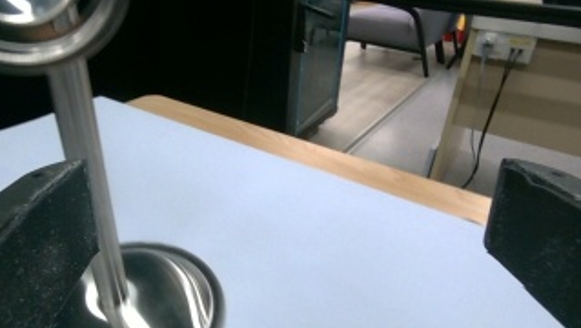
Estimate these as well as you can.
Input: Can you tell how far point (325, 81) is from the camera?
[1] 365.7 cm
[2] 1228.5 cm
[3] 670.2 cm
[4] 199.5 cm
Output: [4]
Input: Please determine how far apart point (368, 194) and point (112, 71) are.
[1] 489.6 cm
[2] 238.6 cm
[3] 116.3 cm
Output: [3]
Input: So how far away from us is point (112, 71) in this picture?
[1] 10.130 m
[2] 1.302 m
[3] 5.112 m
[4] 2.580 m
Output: [2]
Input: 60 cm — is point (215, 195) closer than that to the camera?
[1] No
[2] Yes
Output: [2]
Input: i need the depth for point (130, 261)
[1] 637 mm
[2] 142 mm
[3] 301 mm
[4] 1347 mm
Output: [3]
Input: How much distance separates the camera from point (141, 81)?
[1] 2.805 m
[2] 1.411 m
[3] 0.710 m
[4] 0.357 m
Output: [2]
